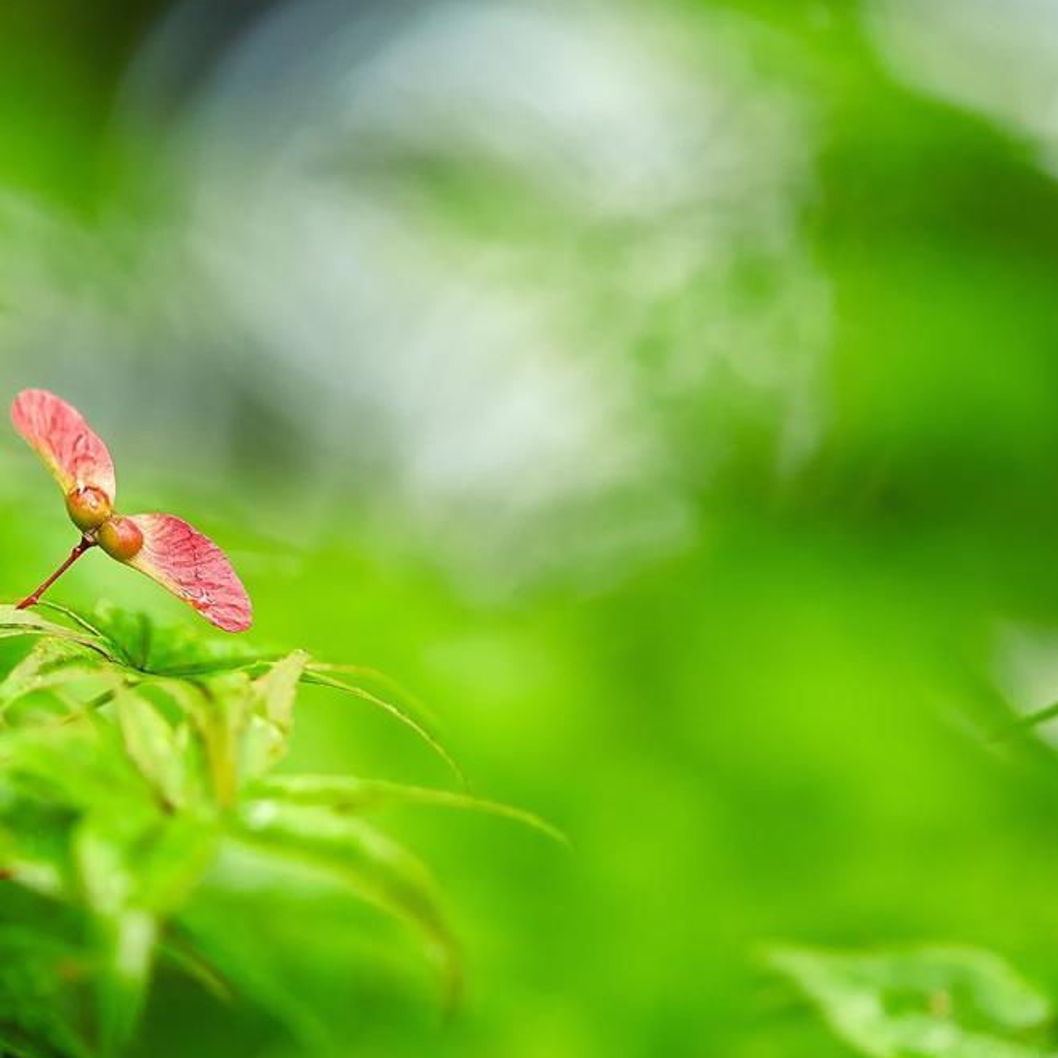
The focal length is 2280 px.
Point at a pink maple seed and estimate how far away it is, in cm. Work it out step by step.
Position in the image: (124, 533)
Endpoints: (12, 411), (242, 629)
Span in the image = √((242 - 12)² + (629 - 411)²) = 317 px
Actual span ≈ 3.0 cm
Distance from the camera = focal length × actual span / span in the image = 2280 × 3.0 / 317 = 21.6 cm
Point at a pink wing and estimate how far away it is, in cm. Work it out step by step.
Position in the image: (191, 569)
Endpoints: (130, 516), (250, 625)
Span in the image = √((250 - 130)² + (625 - 516)²) = 162 px
Actual span ≈ 1.6 cm
Distance from the camera = focal length × actual span / span in the image = 2280 × 1.6 / 162 = 22.5 cm
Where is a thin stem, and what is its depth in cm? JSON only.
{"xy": [58, 573], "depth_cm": 21.3}
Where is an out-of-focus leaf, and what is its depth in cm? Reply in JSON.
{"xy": [936, 1020], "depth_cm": 26.3}
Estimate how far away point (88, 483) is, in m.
0.222
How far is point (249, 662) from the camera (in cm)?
21.4
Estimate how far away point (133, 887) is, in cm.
20.5
